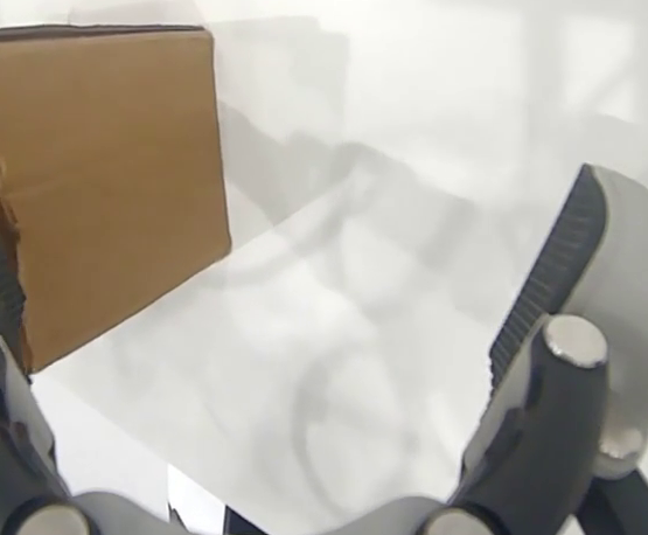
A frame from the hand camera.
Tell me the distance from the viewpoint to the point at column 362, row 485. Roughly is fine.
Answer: 8 inches
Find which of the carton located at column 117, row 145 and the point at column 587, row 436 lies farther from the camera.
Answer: The carton located at column 117, row 145
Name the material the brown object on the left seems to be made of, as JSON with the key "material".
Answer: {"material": "cardboard"}
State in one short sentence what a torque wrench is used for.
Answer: A torque wrench is used to tighten bolts or nuts to a set torque.
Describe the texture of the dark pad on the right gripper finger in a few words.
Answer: ridged, with parallel grooves
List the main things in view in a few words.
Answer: brown cardboard box, gripper fingers, white surface
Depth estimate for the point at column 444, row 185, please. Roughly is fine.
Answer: 6 inches
